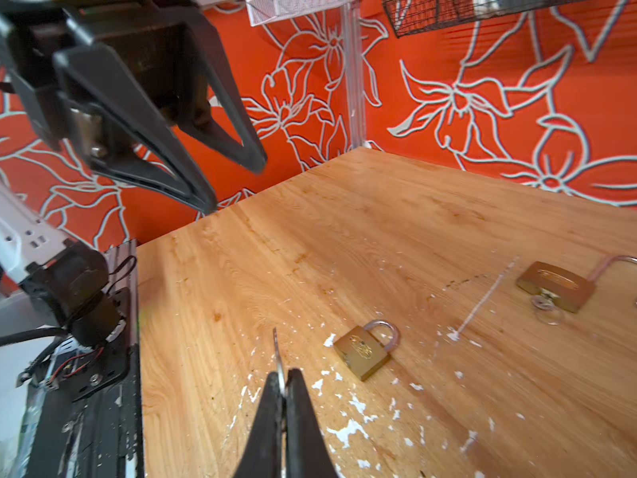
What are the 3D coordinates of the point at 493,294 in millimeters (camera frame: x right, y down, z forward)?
(216, 64, 372)

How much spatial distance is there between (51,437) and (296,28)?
87.1 cm

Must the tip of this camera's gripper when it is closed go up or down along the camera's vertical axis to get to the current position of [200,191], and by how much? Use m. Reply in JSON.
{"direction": "up", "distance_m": 0.070}

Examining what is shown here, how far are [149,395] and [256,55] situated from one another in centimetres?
70.5

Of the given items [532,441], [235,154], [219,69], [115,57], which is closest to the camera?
[115,57]

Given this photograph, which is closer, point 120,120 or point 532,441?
point 120,120

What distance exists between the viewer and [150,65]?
0.137 m

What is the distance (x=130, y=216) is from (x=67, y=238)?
33.1 cm

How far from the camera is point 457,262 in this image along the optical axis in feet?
1.388

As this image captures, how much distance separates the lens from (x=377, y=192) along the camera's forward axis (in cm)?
62.9

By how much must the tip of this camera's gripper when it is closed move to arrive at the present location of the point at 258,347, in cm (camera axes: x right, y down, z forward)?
(-6.7, 8.6, 25.4)

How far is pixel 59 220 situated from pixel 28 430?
1.423 feet

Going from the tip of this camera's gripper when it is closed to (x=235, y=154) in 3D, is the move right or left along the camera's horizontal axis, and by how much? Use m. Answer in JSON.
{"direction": "left", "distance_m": 0.041}

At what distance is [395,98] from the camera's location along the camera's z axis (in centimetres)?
74.7

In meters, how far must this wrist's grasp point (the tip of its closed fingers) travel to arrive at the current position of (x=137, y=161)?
0.137

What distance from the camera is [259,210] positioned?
652 mm

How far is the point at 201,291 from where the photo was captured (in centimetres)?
45.0

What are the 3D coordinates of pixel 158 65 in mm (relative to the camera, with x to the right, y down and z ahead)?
(-92, -94, 141)

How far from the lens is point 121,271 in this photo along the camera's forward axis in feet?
1.738

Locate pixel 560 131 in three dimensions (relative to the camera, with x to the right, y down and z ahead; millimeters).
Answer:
(408, -173, 511)

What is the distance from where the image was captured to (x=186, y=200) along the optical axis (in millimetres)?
136

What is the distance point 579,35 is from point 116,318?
2.647 ft

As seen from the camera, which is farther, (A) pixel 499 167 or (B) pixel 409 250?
(A) pixel 499 167

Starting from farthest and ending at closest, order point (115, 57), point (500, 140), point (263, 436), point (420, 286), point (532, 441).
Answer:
point (500, 140)
point (420, 286)
point (532, 441)
point (115, 57)
point (263, 436)

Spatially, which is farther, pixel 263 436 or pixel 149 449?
pixel 149 449

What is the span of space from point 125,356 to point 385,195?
1.807 feet

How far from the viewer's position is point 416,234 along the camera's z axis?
0.488 meters
